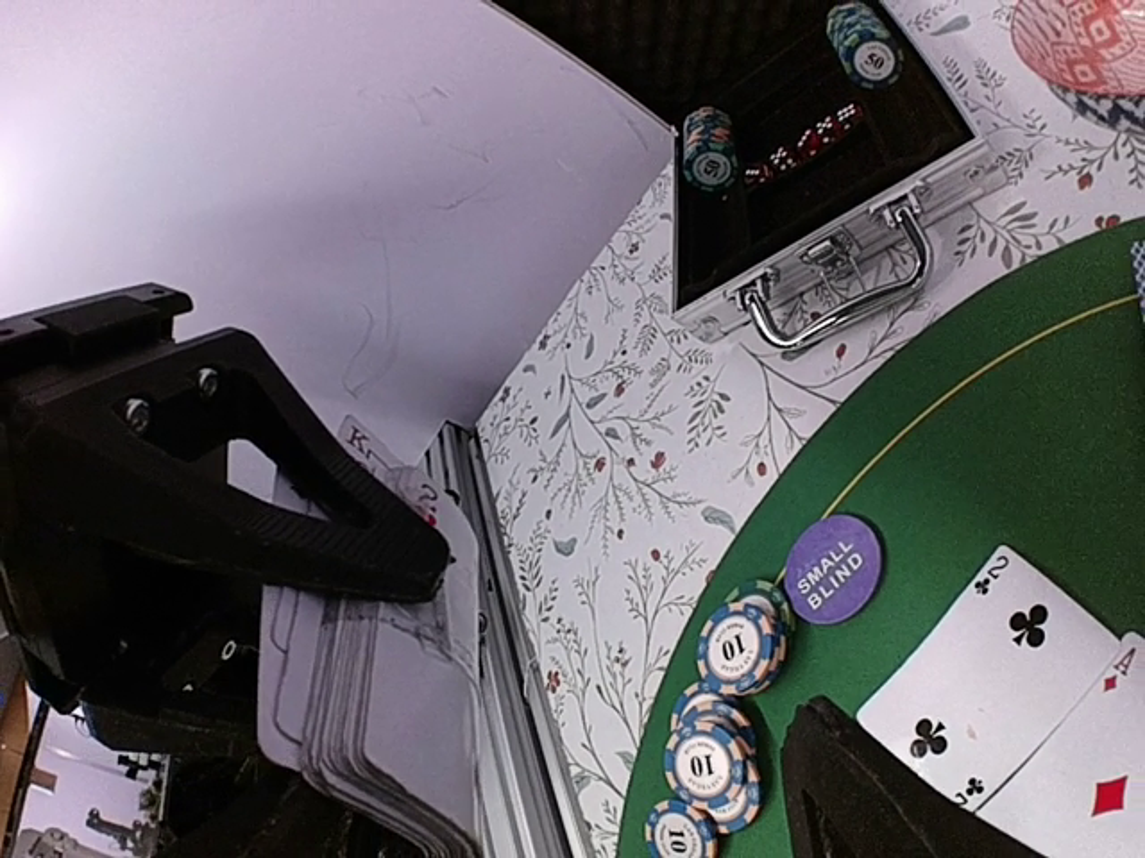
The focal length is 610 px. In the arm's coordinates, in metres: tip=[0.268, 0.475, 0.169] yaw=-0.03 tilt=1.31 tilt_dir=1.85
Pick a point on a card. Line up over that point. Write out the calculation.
Card: pixel (1015, 651)
Going straight down, the gripper lands at: (584, 737)
Error right in the picture ≈ 0.045 m
Error up in the picture ≈ 0.024 m
Picture right, in the arm's axes = (cos(yaw), sin(yaw)) = (cos(-0.03), sin(-0.03)) = (1.000, -0.030)
Picture up, in the arm's axes = (-sin(yaw), cos(yaw)) = (0.030, 1.000)
Move = error right × picture right + error up × picture up = 0.045 × (1.000, -0.030) + 0.024 × (0.030, 1.000) = (0.046, 0.023) m
Goal = tip + move = (0.268, 0.475) + (0.046, 0.023) = (0.314, 0.498) m
Length of the move = √(0.046² + 0.023²) = 0.051 m
Lined up before moving (within 0.02 m)? 0.051 ≥ 0.02, so no
